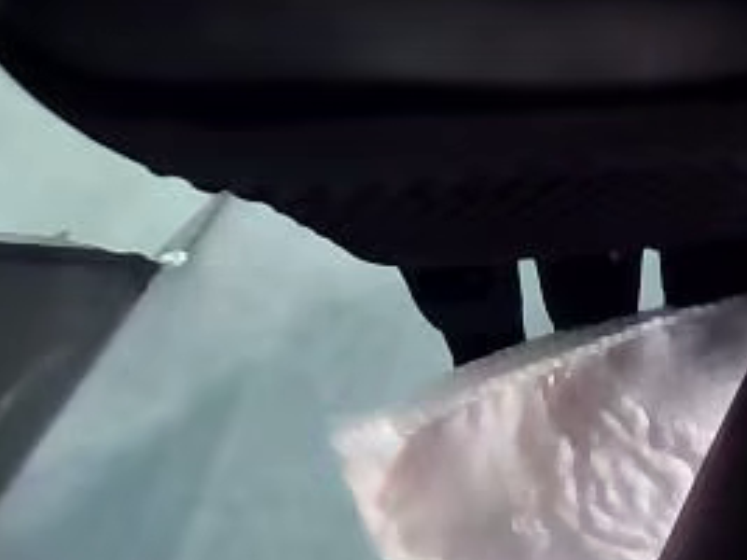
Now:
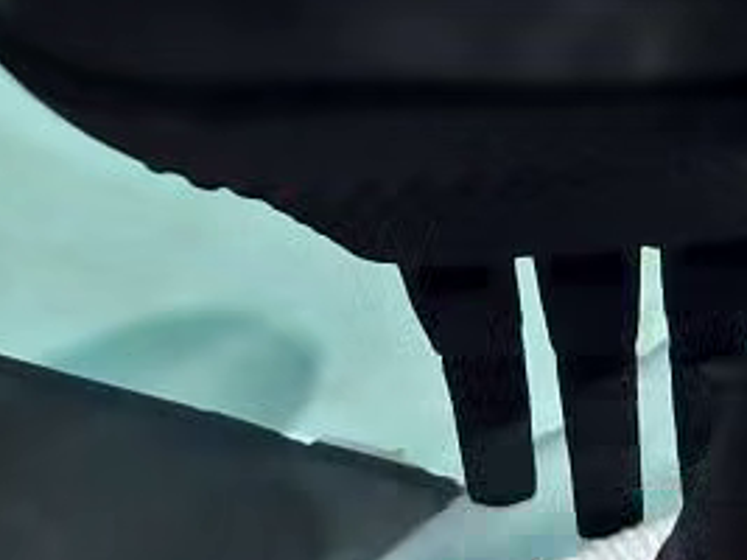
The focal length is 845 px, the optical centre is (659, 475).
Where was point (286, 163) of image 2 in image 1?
on the gripper
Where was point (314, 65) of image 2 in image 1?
on the gripper
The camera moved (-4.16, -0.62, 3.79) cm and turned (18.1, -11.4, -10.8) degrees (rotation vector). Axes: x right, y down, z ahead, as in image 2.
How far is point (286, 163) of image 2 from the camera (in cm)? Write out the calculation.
Match in image 1: it moves with the camera, so can't triangulate
Estimated depth ≈ 6.2 cm
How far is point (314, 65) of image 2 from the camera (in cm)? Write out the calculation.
Match in image 1: it moves with the camera, so can't triangulate
Estimated depth ≈ 5.1 cm
